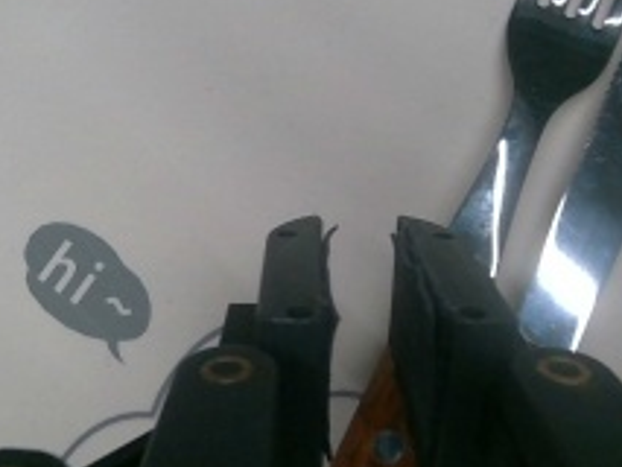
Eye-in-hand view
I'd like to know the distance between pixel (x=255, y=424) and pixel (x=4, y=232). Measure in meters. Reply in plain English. As the crow flies, pixel (x=255, y=424) to pixel (x=4, y=232) is 0.096 m.
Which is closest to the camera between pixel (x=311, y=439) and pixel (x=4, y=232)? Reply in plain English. Of pixel (x=311, y=439) and pixel (x=4, y=232), the camera is closer to pixel (x=311, y=439).
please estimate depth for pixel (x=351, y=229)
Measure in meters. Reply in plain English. The distance from the camera to pixel (x=351, y=229) is 0.133 m.
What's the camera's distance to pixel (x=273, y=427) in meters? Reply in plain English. From where the picture was taken, pixel (x=273, y=427) is about 0.062 m away.
